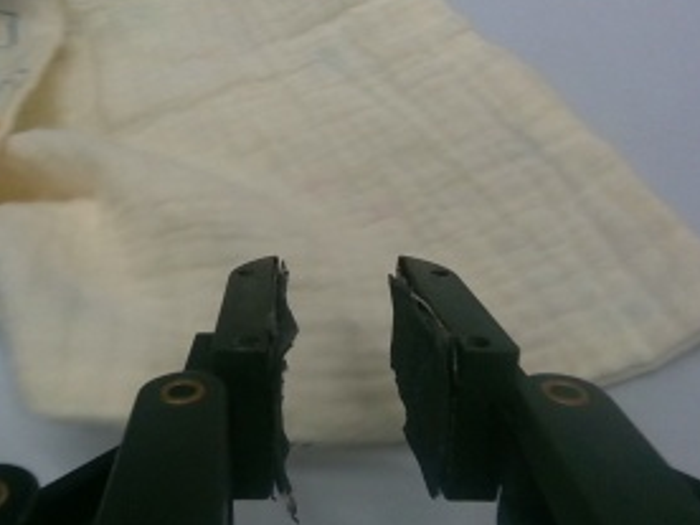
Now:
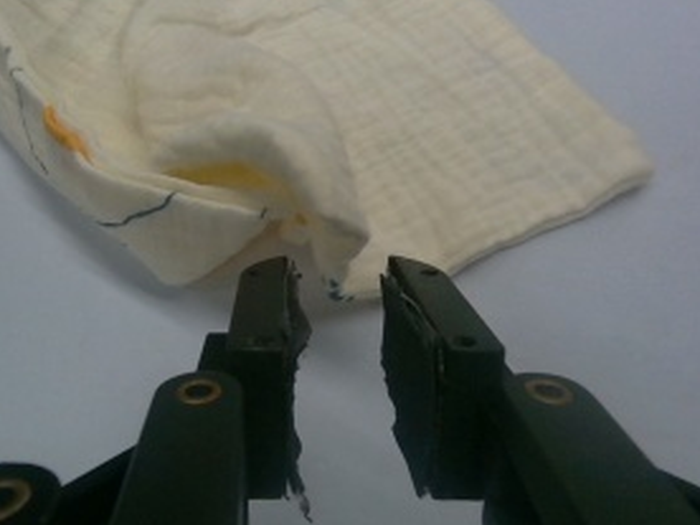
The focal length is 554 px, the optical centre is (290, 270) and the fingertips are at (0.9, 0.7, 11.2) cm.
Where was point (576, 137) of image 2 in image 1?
[641, 255]
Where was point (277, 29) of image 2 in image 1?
[257, 89]
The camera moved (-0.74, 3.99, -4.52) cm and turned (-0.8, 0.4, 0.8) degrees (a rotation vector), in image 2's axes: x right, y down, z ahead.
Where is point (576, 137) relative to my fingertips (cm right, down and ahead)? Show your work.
In image 1: (641, 255)
Lens distortion: small
With the camera's turn undone = (641, 255) rotated by (0.8, -0.4, -0.8) degrees = (635, 242)
Parallax in y = 242 - 137 = 105 px
Pixels from centre = 242 - 270 = -28 px
Depth = (focal length × move down - pixels from centre × move ahead) / parallax = (554 × 3.99 - (-28) × (-4.52)) / 105 = (2210.46 - 126.56) / 105 = 2083.9 / 105 = 19.8 cm
Right of the camera = (x - centre x) × depth / focal length = (576 - 290) × 19.8 / 554 = 10.2 cm
Down from the camera = (y - centre y) × depth / focal length = (137 - 270) × 19.8 / 554 = -4.8 cm
From the fingertips = (right, down, depth) - fingertips = (10.2, -4.8, 19.8) - (0.9, 0.7, 11.2) = (9.3, -5.5, 8.6) cm
If I closed now, would that point be between the fingertips? no
